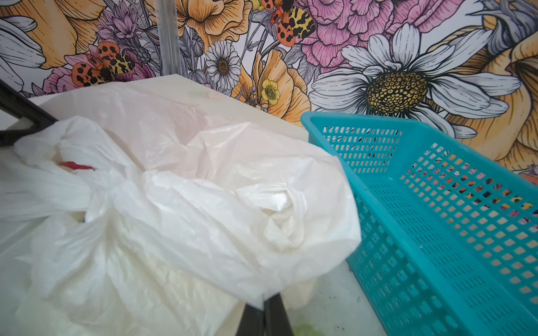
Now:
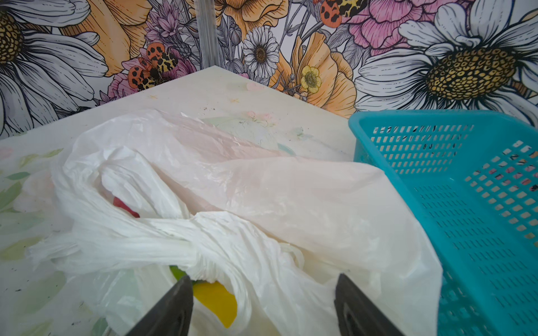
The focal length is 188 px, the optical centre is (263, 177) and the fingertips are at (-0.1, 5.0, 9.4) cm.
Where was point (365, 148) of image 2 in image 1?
[315, 138]
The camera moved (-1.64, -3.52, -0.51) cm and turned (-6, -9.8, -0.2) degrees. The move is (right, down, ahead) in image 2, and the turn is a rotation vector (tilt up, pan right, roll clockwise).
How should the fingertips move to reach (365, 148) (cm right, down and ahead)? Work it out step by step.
Same point in image 1: (315, 138)
Lens distortion: small
With the camera's turn undone = (315, 138) rotated by (6, 9.8, 0.2) degrees = (354, 114)
Parallax in y = 114 - 148 = -34 px
Pixels from centre = 114 - 177 = -63 px
Depth = (focal length * move down - pixels from centre * move ahead) / parallax = (188 * (-3.52) - (-63) * (-0.51)) / (-34) = (-661.76 - 32.13) / (-34) = -693.89 / (-34) = 20.4 cm
Right of the camera: about 11.0 cm
Down from the camera: about -3.0 cm
Offset = (right, down, depth) - fingertips = (11.0, -3.0, 20.4) - (-0.1, 5.0, 9.4) = (11.1, -8.0, 11.0) cm
Would closing now pinch that exact spot? no
